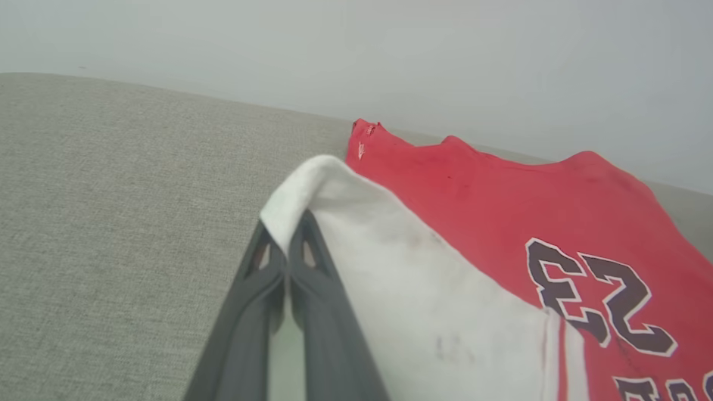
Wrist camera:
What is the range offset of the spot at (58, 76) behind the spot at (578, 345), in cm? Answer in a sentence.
The additional distance from the camera to the spot at (58, 76), beyond the spot at (578, 345), is 13.3 cm.

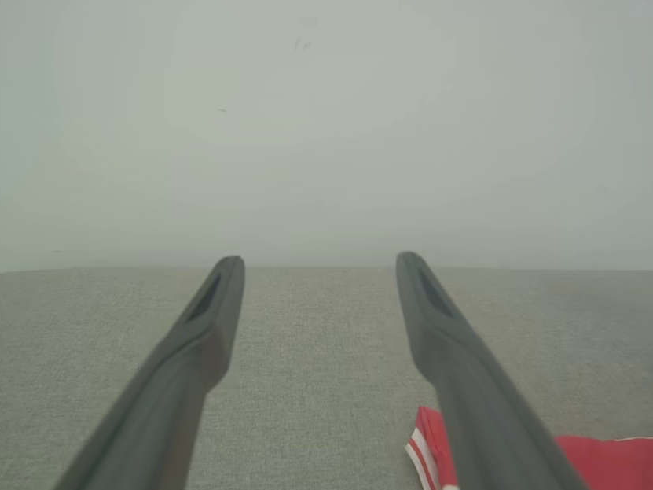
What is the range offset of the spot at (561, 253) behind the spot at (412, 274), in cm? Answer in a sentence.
The additional distance from the camera to the spot at (561, 253), beyond the spot at (412, 274), is 62.9 cm.

